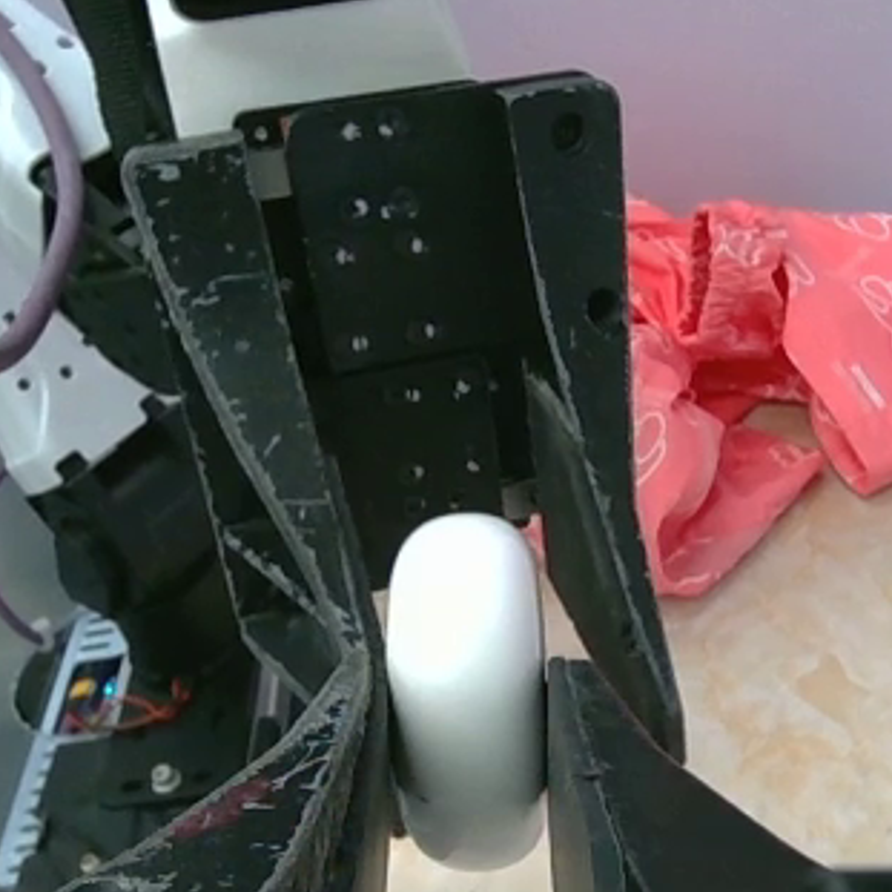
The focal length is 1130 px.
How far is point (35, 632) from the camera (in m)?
0.635
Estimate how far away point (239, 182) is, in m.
0.194
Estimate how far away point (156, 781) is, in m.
0.533
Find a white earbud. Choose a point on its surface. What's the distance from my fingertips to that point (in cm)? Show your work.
Where the fingertips would meet: at (484, 678), depth ~ 14.9 cm
White earbud: at (466, 623), depth ~ 13.8 cm
Ahead = object depth - fingertip depth = 13.8 - 14.9 = -1.1 cm
Right of the fingertips ~ -0.2 cm
Down from the fingertips ~ -0.8 cm
Straight-line distance = sqrt(ahead**2 + right**2 + down**2) = sqrt((-1.1)**2 + (-0.2)**2 + (-0.8)**2) = 1.4 cm
